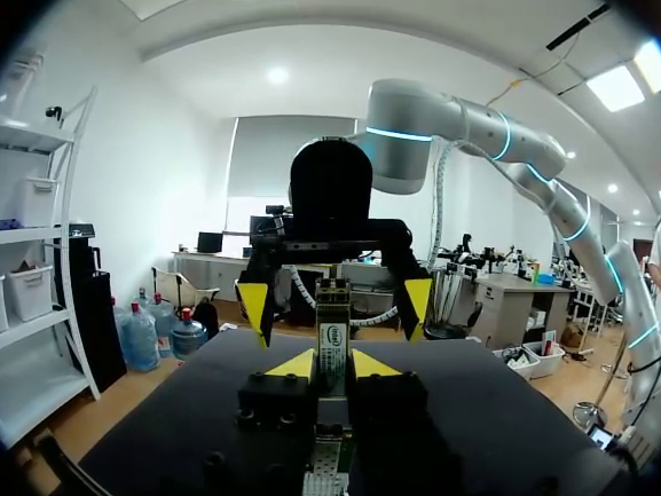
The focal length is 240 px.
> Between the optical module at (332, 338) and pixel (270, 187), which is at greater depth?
Pixel (270, 187)
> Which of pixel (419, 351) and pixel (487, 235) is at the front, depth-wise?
Pixel (419, 351)
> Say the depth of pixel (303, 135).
284 cm
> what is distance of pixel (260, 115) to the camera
281 cm
